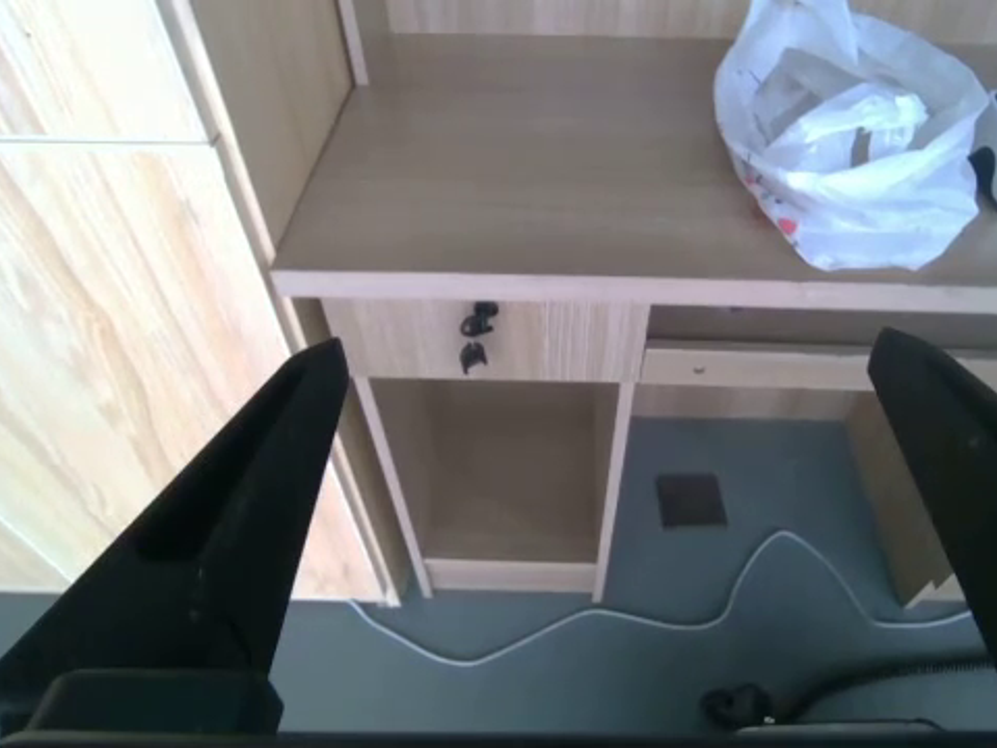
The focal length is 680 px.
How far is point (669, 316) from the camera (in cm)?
61.8
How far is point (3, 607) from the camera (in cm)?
100.4
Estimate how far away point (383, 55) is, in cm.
75.6
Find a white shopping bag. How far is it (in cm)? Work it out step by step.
Location: (848, 104)
Endpoints: (721, 135), (973, 135)
Span in the image = 973 - 721 = 252 px
True span ~ 19.4 cm
Depth = focal length * true span / span in the image = 680 * 19.4 / 252 = 52.3 cm
